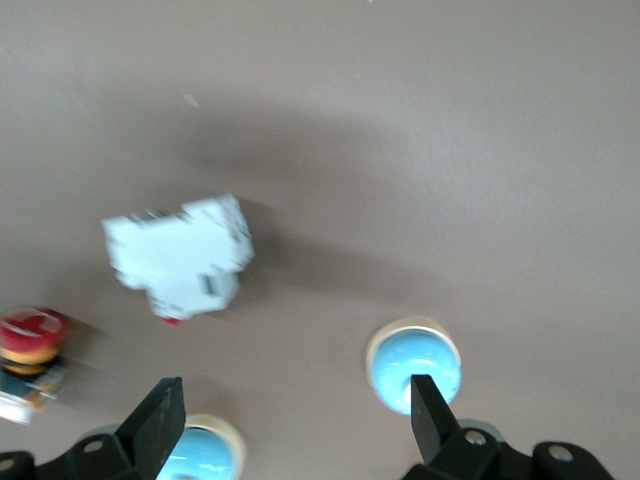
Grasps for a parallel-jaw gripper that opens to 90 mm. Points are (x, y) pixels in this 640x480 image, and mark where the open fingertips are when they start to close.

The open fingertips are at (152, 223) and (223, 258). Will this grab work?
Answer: No

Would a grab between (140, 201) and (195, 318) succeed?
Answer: Yes

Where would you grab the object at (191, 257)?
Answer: [[148, 198], [230, 304]]

